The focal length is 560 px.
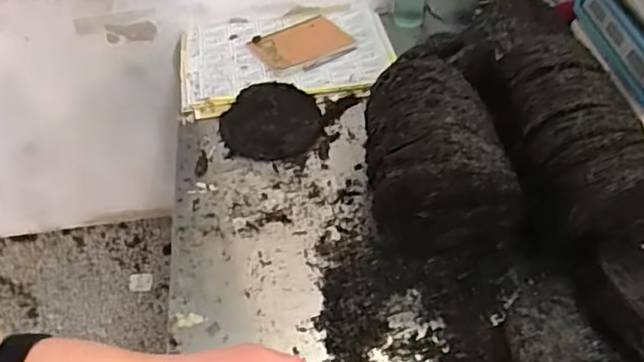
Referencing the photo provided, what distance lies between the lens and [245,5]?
1.306 meters

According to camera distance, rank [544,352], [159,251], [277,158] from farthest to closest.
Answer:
1. [159,251]
2. [277,158]
3. [544,352]

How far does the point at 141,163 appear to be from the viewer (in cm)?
161.2

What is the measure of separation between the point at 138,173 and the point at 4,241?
18.19 inches

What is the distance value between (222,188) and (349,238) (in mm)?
245

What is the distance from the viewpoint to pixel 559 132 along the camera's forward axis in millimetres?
810

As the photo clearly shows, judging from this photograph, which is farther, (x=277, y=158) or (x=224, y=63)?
(x=224, y=63)

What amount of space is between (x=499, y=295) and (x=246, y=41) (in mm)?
804

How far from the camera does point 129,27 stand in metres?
1.296

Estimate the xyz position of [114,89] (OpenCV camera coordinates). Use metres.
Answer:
(-0.524, -0.232, 1.427)

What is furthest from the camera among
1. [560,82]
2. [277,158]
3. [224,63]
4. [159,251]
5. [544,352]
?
[159,251]

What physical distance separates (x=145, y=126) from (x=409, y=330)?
1016 millimetres

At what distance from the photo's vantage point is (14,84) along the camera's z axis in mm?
1393

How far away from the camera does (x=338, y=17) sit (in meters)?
1.343

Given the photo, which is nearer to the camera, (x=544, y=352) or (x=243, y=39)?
(x=544, y=352)

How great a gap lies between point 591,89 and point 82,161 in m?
1.316

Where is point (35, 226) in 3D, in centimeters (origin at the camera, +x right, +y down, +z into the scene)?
(-86.0, 13.8, 169.2)

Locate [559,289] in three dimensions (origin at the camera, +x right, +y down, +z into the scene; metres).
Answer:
(0.331, 0.151, 0.786)

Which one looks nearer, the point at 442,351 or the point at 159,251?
the point at 442,351

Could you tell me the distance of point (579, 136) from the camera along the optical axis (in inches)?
31.00

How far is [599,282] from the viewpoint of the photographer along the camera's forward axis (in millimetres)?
746

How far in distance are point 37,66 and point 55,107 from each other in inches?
5.19

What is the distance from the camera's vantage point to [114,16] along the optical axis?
127.2 centimetres
